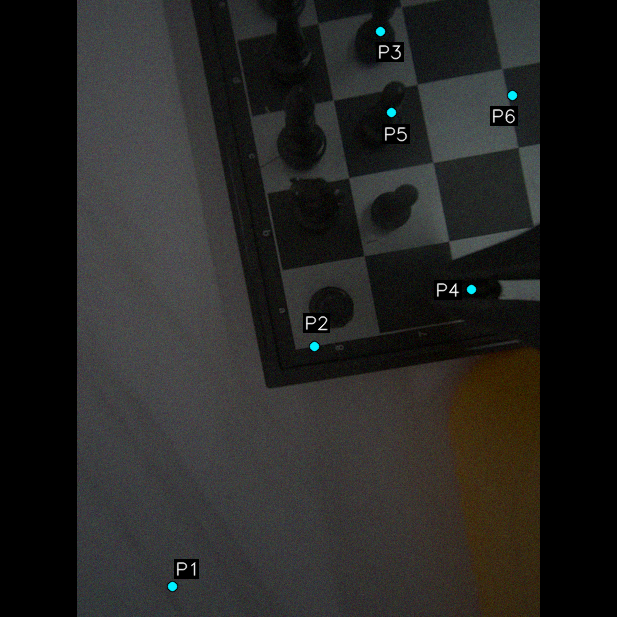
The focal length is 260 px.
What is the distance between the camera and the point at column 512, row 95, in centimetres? 11.0
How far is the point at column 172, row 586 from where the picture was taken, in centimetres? 15.0
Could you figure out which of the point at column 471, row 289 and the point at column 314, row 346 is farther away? point at column 314, row 346
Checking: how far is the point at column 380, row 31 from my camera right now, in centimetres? 9.9
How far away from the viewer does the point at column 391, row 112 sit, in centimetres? 9.6
